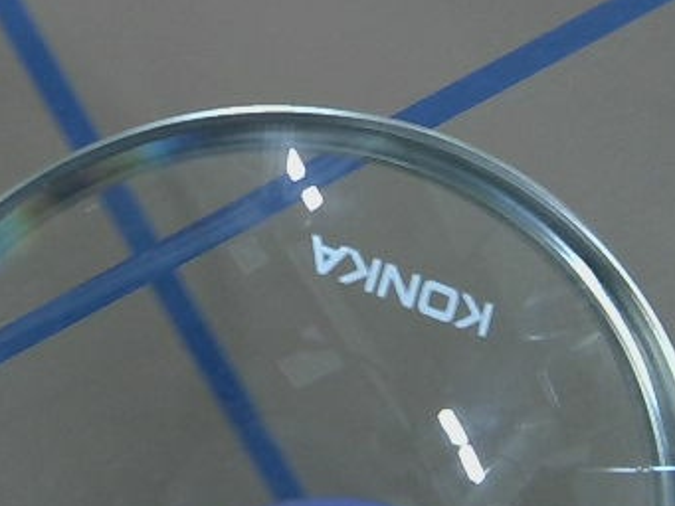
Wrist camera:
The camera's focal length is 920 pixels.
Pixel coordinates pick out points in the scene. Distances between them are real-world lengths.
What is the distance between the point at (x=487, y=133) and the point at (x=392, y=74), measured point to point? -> Close to 3.7 centimetres.
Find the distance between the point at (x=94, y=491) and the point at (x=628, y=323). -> About 16.7 centimetres apart.
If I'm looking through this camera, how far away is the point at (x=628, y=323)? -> Looks like 20.9 centimetres.
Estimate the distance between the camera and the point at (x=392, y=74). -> Estimated at 29.6 centimetres.
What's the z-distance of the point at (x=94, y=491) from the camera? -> Approximately 28.3 centimetres.
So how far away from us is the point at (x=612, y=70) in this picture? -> It's 30.6 centimetres away.
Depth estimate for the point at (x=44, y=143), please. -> Somewhere near 28.3 centimetres.
